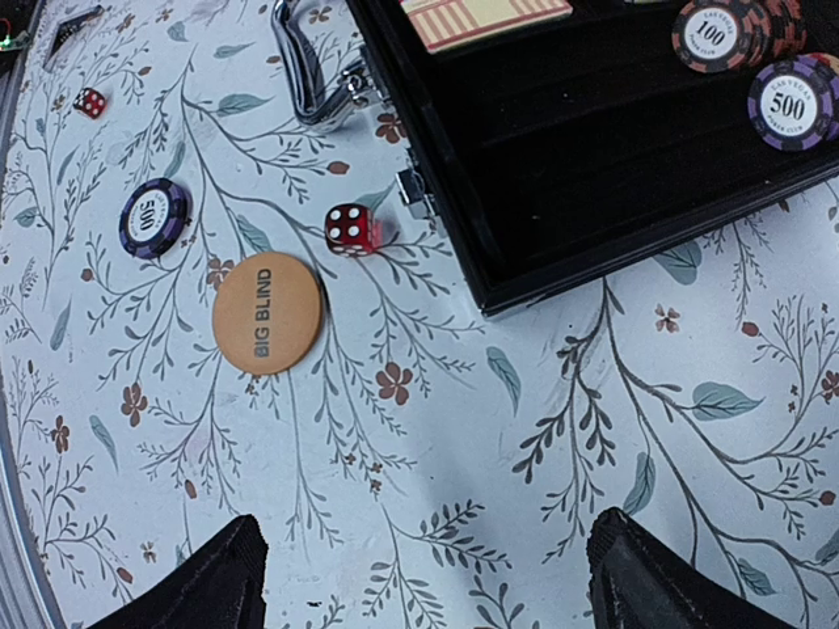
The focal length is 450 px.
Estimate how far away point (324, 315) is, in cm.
16.5
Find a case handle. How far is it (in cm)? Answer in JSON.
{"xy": [321, 112], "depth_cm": 16.5}
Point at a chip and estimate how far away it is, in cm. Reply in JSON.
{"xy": [155, 215], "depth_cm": 18.0}
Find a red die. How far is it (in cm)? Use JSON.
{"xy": [348, 222], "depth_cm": 15.5}
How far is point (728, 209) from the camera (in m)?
0.12
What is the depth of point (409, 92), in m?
0.14
